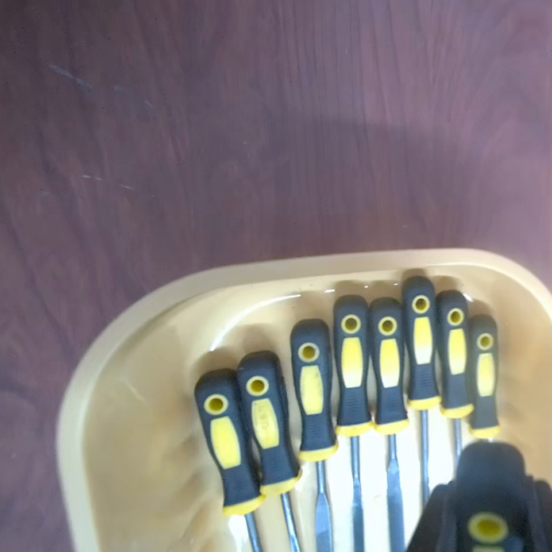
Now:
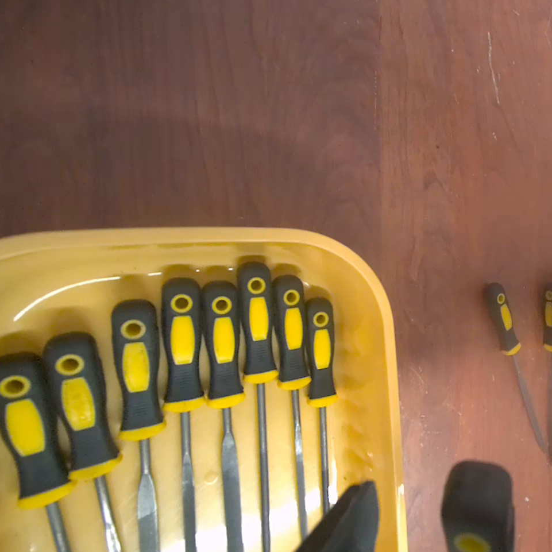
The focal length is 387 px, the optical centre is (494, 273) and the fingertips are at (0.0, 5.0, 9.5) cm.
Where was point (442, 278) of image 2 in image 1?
out of view
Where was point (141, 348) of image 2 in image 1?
[315, 371]
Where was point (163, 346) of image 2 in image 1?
[335, 367]
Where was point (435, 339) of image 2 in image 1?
out of view
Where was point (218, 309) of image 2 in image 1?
[384, 330]
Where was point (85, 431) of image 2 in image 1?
[271, 449]
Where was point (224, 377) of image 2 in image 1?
[390, 402]
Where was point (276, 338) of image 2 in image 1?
[439, 361]
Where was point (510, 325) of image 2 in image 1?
out of view
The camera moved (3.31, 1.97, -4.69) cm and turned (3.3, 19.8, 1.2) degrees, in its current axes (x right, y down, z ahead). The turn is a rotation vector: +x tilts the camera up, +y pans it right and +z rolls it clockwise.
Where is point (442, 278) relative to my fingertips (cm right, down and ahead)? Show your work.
In image 1: out of view, so can't triangulate
Estimated depth ≈ 30.1 cm
Right of the camera = (x − centre x) × depth ÷ focal length = (442 − 494) × 30.1 ÷ 387 = -4.0 cm
Down from the camera = (y − centre y) × depth ÷ focal length = (278 − 273) × 30.1 ÷ 387 = 0.4 cm
Offset = (right, down, depth) − fingertips = (-4.0, 0.4, 30.1) − (0.0, 5.0, 9.5) = (-4.0, -4.6, 20.6) cm
If I closed now, would that point be between the fingertips? no
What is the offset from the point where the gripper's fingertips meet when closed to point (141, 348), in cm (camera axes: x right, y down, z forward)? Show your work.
In image 1: (315, 371)
Lens distortion: small
Without the rotation = (315, 371) rotated by (-3.3, -19.8, -1.2) degrees = (109, 433)
Shift in y = 433 − 348 = 85 px
Pixels from centre = 433 − 273 = 160 px
Depth = (focal length × move down − pixels from centre × move ahead) ÷ shift = (387 × 1.97 − 160 × (-4.69)) ÷ 85 = (762.39 − (-750.4)) ÷ 85 = 1512.79 ÷ 85 = 17.8 cm
Right of the camera ≈ -16.3 cm
Down from the camera ≈ 3.2 cm
Offset = (right, down, depth) − fingertips = (-16.3, 3.2, 17.8) − (0.0, 5.0, 9.5) = (-16.3, -1.8, 8.3) cm
If I closed now, would that point be between the fingertips? no
